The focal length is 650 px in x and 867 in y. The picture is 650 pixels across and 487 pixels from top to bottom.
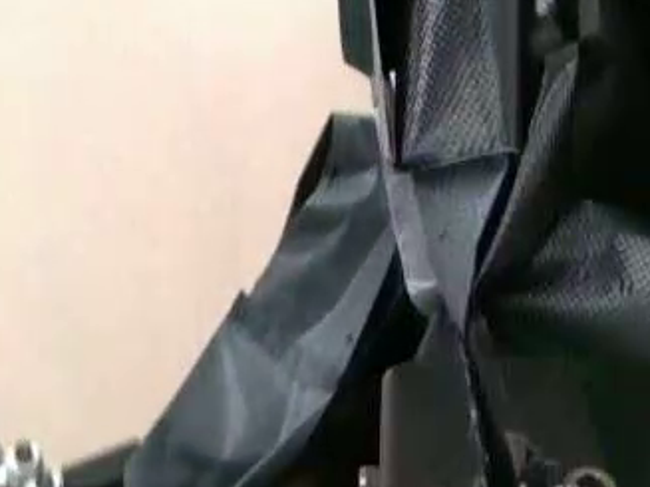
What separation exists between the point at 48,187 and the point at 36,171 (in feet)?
0.05

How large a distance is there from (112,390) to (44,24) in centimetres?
21.0

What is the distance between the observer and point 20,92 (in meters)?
0.53

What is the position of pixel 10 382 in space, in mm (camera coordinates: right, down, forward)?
(-253, 86, 545)

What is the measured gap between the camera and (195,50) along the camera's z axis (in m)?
0.45

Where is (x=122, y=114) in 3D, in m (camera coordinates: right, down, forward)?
(-0.141, -0.067, 0.482)

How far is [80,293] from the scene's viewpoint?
0.51 metres

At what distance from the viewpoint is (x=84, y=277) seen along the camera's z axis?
0.50 m

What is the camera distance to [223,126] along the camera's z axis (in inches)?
17.33

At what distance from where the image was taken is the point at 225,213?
0.44m

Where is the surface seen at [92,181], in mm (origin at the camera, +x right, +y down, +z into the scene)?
(-168, -32, 497)

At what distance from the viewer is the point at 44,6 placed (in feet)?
1.69

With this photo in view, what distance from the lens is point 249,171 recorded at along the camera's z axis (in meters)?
0.43

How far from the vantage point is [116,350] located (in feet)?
1.60
